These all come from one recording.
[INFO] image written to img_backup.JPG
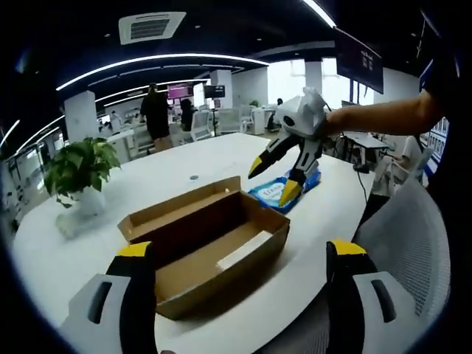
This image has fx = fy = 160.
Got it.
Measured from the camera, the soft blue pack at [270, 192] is 46.6 centimetres away.
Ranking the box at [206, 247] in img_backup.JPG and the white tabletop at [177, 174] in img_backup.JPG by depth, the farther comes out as the white tabletop.
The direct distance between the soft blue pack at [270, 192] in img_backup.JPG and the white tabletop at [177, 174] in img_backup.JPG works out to 45.3 centimetres.
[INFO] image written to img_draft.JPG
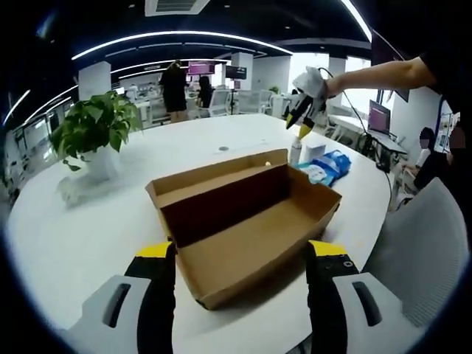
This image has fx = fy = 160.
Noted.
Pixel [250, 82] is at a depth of 597.6 centimetres.
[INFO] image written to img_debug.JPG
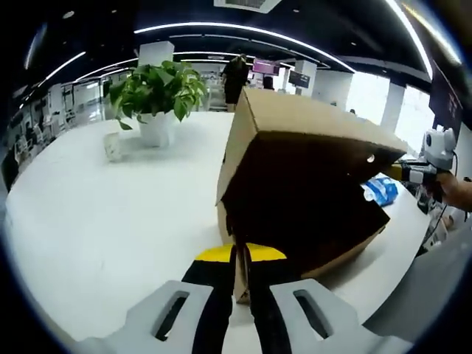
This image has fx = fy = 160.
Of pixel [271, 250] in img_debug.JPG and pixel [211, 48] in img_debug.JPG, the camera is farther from pixel [211, 48] in img_debug.JPG.
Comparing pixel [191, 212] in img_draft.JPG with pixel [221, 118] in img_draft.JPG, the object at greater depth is pixel [221, 118] in img_draft.JPG.
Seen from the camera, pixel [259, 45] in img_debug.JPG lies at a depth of 424.7 centimetres.
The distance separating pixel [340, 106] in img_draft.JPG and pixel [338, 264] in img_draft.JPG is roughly 535.1 centimetres.
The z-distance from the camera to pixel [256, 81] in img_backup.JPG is 563.5 centimetres.
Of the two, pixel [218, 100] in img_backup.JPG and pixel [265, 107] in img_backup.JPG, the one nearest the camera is pixel [218, 100] in img_backup.JPG.
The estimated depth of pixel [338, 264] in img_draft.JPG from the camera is 6.9 centimetres.
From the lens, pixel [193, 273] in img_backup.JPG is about 26.3 centimetres away.
